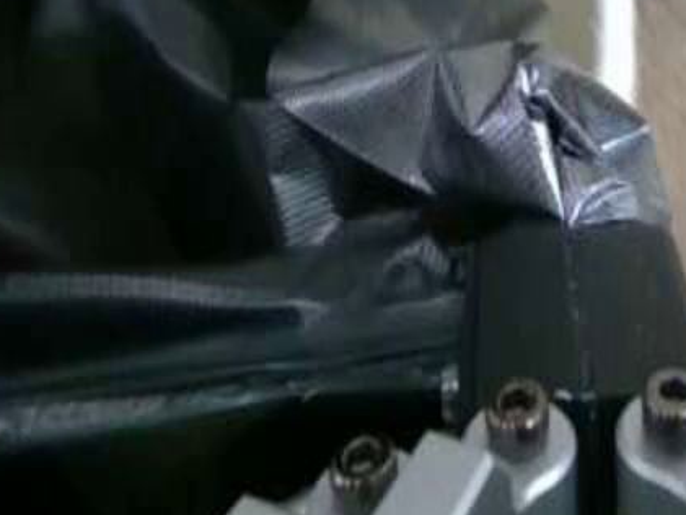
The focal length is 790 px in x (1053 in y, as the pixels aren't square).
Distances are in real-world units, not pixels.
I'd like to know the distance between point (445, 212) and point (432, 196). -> 0.003 m
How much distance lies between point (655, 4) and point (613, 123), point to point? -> 0.503 m
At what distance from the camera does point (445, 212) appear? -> 0.127 m
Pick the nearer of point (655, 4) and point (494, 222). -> Point (494, 222)
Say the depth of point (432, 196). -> 0.128 m
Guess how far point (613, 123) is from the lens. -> 0.125 m
